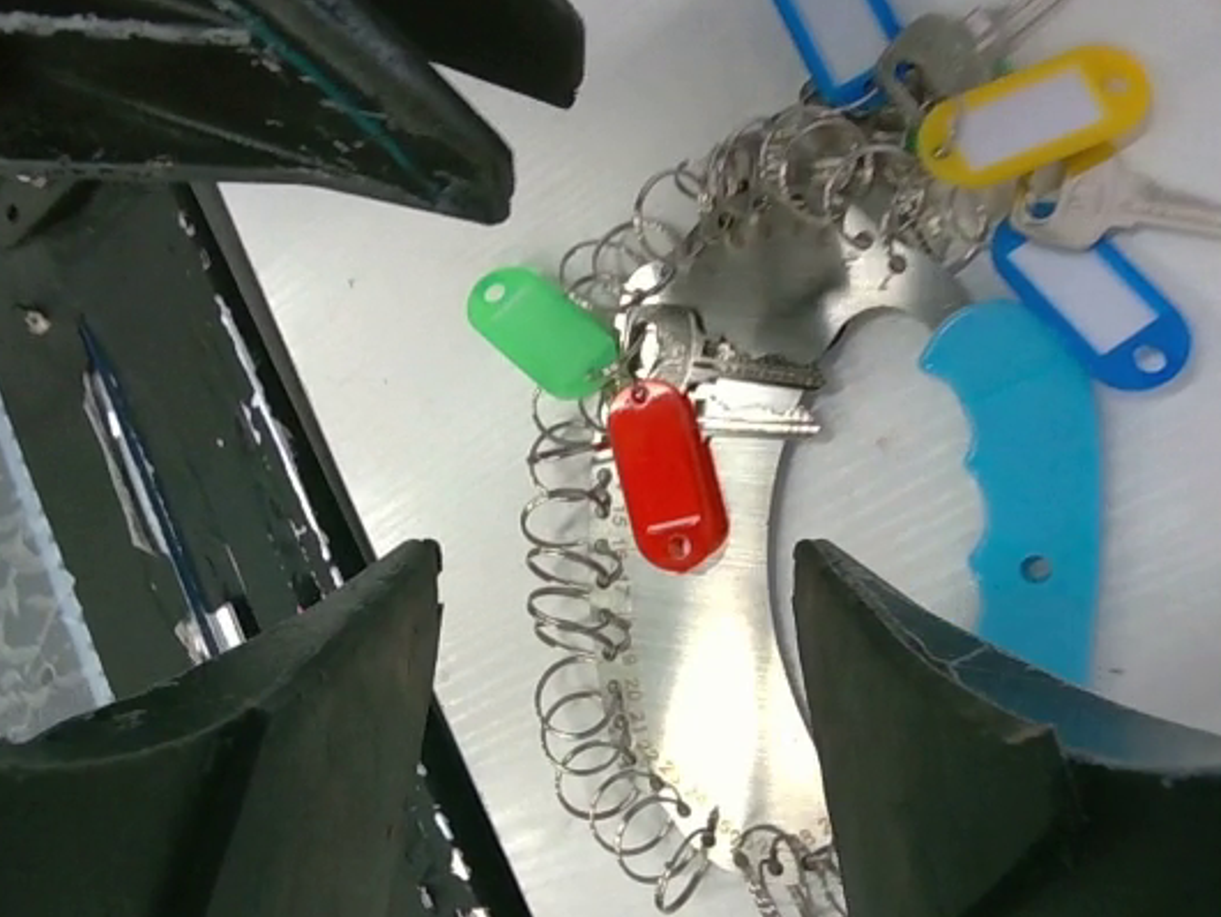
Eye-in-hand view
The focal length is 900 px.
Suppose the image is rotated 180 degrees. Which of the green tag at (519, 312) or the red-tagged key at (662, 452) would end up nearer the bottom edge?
the green tag
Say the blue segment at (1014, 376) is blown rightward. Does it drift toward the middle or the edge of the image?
the edge
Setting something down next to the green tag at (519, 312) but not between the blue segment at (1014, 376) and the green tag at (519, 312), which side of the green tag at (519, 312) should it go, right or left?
left
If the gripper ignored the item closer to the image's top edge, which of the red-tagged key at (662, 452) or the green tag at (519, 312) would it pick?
the red-tagged key
